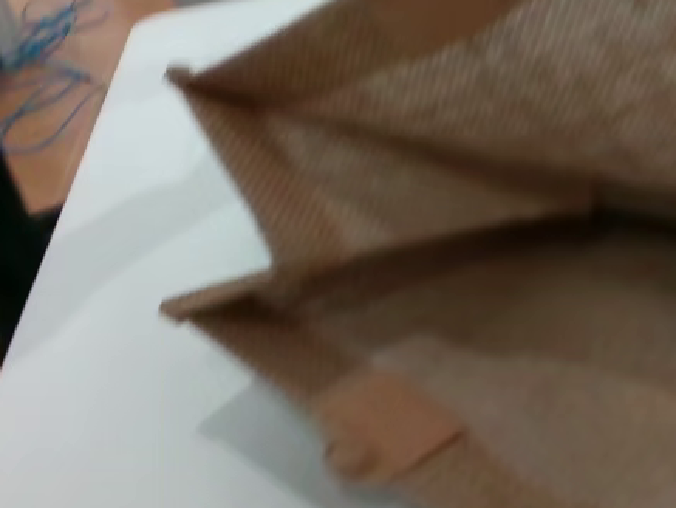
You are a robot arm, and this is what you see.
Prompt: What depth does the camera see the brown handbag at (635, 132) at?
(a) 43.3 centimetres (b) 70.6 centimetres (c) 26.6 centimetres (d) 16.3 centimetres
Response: c

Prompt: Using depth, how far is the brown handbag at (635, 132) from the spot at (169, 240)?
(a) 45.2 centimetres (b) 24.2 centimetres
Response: b

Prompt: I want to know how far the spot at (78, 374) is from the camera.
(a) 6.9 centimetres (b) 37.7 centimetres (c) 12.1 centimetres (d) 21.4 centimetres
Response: b

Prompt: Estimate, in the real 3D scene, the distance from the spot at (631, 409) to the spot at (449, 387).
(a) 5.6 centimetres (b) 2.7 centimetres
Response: a

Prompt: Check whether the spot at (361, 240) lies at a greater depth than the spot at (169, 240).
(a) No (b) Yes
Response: a

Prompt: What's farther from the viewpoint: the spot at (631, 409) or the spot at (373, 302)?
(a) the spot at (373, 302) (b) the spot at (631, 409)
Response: a

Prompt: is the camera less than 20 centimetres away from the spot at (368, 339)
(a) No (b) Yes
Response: a

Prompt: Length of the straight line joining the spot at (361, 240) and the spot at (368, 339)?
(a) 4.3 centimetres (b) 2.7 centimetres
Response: a

